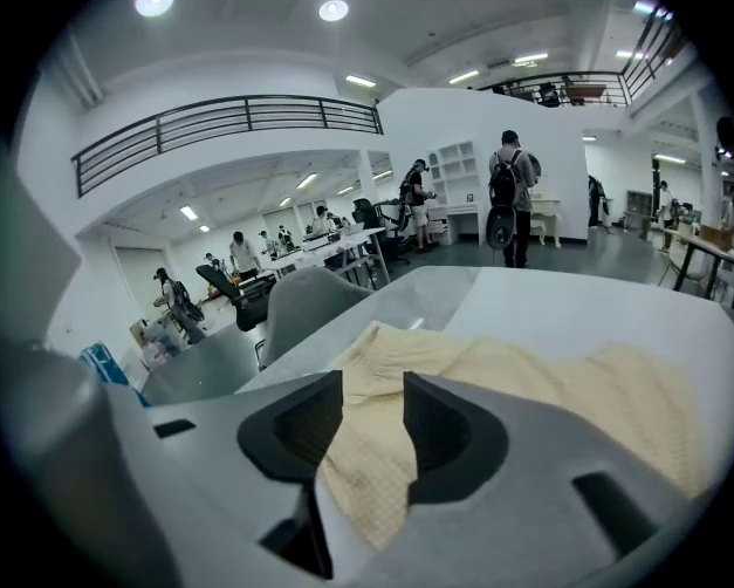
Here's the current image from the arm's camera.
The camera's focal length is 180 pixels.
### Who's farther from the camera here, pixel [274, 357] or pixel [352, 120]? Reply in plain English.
Given pixel [274, 357] and pixel [352, 120], the farther one from the lens is pixel [352, 120].

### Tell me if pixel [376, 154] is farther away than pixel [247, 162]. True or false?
true

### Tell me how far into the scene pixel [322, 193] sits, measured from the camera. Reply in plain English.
The depth of pixel [322, 193] is 4.58 meters.

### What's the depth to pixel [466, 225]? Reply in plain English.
Seen from the camera, pixel [466, 225] lies at a depth of 3.25 meters.

